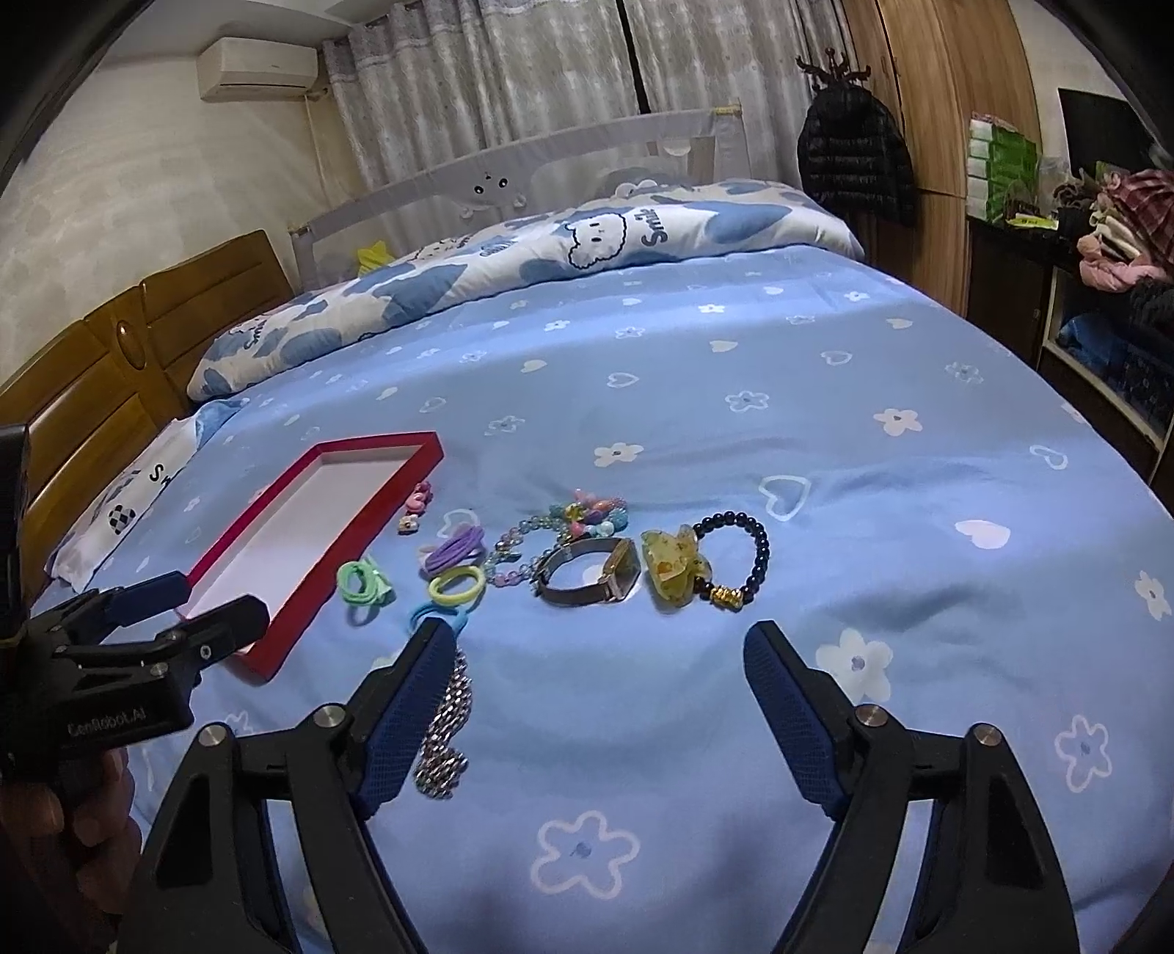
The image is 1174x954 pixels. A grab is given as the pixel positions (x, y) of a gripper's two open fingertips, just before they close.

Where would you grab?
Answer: [[352, 624], [375, 551]]

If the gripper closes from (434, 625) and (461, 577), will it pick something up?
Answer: Yes

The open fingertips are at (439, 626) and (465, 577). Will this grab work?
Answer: Yes

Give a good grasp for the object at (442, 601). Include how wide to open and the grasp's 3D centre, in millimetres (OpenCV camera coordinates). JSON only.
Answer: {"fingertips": [[434, 621], [459, 582]], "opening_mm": 32, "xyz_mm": [-92, 61, 267]}

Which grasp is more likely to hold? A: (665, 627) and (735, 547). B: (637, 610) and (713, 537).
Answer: B

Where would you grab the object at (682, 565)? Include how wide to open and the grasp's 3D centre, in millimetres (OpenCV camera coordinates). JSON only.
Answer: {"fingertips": [[638, 579], [712, 550]], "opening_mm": 46, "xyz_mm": [45, 34, 253]}

